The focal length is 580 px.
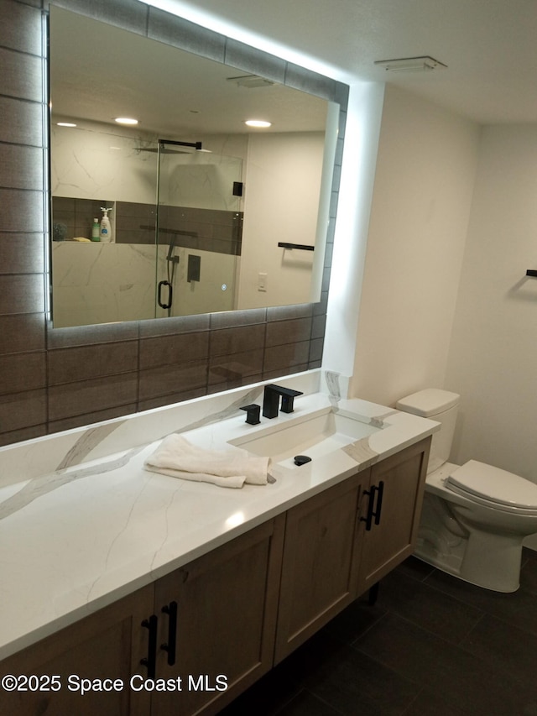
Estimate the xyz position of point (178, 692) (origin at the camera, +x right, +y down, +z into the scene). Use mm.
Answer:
(-236, 875, 1531)

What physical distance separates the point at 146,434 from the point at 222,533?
2.03 feet

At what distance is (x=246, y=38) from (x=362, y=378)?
1.51m

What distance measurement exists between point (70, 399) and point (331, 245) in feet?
4.52

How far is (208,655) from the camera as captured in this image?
161 centimetres

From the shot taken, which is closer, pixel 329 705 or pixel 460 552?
pixel 329 705

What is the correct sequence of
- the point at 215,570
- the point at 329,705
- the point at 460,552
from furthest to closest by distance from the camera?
1. the point at 460,552
2. the point at 329,705
3. the point at 215,570

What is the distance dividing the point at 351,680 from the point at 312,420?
3.27 feet

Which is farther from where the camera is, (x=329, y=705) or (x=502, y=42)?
(x=329, y=705)

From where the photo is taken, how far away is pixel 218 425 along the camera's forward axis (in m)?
2.24

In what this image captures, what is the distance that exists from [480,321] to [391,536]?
1.45m

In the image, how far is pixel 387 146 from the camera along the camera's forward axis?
2.48 m

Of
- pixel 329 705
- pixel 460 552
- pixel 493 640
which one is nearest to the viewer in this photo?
pixel 329 705

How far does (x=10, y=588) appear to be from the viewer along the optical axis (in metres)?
1.22

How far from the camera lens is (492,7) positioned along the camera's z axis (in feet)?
4.91

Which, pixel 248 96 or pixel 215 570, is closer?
pixel 215 570

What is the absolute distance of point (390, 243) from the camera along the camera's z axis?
8.75 ft

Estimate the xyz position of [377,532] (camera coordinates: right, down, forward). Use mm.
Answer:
(425, 682, 2283)

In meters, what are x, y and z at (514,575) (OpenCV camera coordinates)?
(1.18, 1.04, 2.81)

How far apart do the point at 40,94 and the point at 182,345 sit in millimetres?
908

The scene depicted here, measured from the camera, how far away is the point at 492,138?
3.10m

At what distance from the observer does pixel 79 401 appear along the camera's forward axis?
71.3 inches

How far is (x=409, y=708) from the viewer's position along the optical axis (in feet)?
6.81
